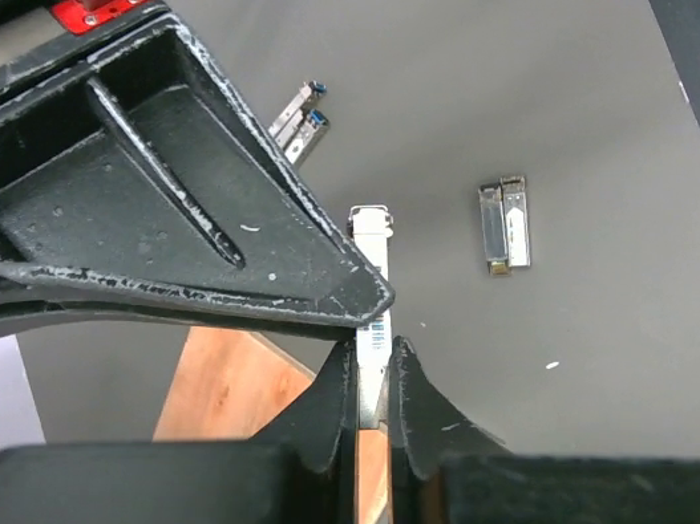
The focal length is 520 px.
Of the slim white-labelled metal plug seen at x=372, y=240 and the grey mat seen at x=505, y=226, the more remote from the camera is the grey mat.
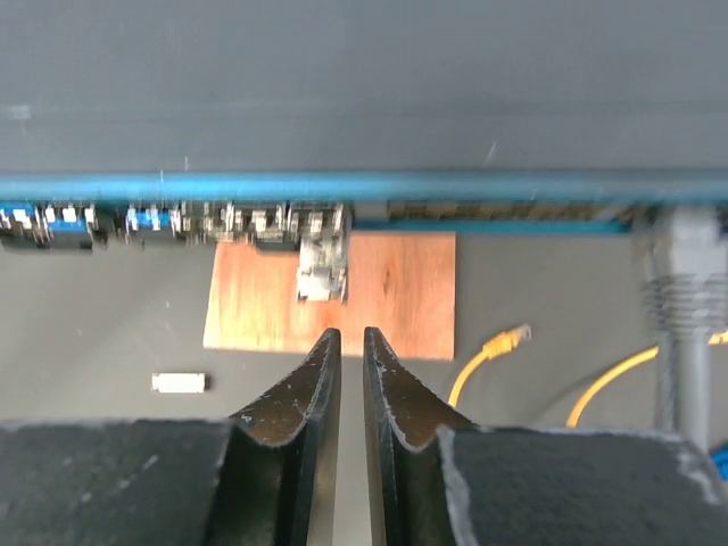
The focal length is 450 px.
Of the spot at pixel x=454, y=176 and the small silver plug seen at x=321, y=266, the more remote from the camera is the small silver plug seen at x=321, y=266.
